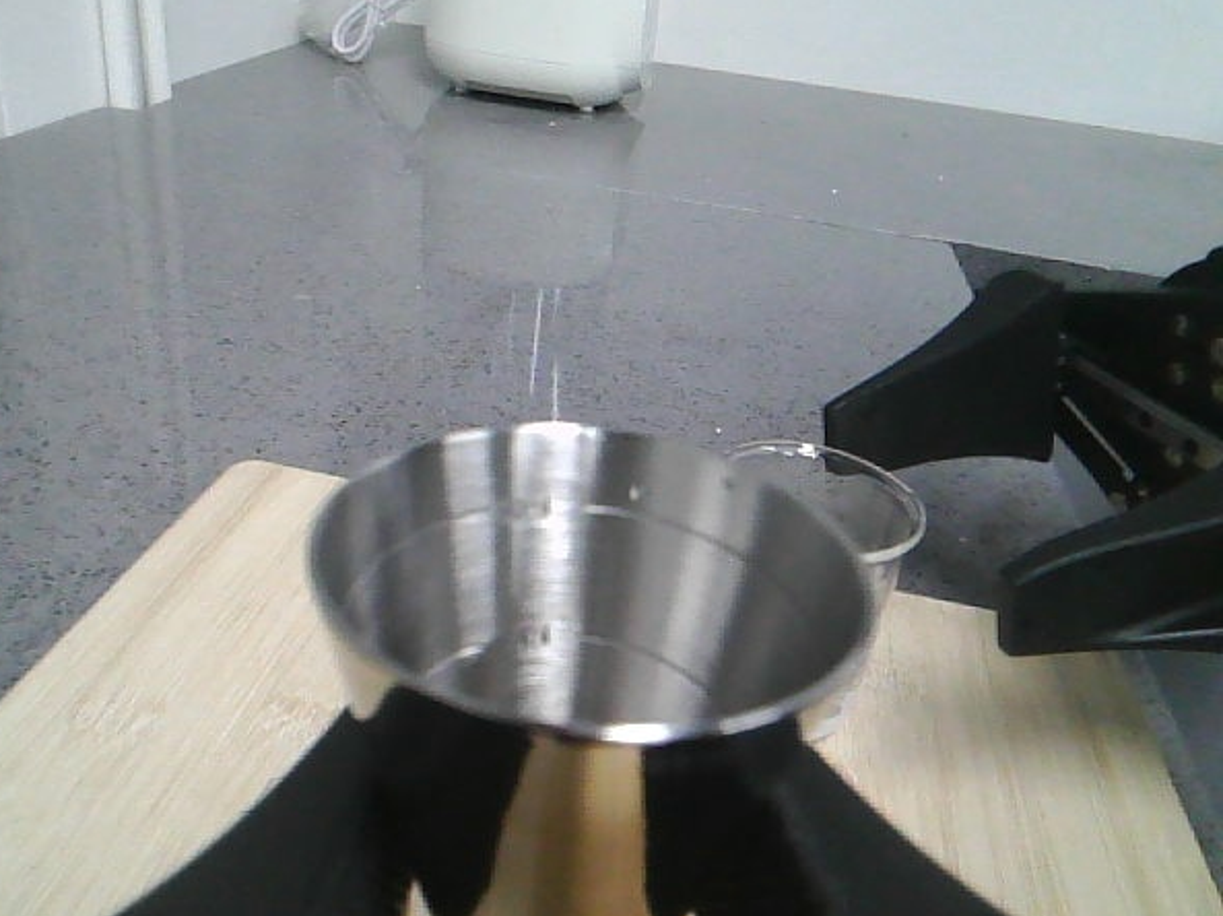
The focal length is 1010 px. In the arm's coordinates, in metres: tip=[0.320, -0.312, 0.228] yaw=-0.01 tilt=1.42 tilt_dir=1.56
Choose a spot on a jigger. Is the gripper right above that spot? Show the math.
Jigger: pixel (595, 613)
Going straight down, the gripper lands at: (560, 734)
Gap right in the picture ≈ 0.002 m
Gap up in the picture ≈ 0.003 m
Picture right, in the arm's axes = (cos(yaw), sin(yaw)) = (cos(-0.01), sin(-0.01)) = (1.000, -0.010)
Picture up, in the arm's axes = (-sin(yaw), cos(yaw)) = (0.010, 1.000)
Move = gap right × picture right + gap up × picture up = 0.002 × (1.000, -0.010) + 0.003 × (0.010, 1.000) = (0.002, 0.003) m
New position = tip + move = (0.320, -0.312) + (0.002, 0.003) = (0.322, -0.309) m
Length of the move = √(0.002² + 0.003²) = 0.004 m
Lined up (within 0.02 m)? 0.004 < 0.02, so yes
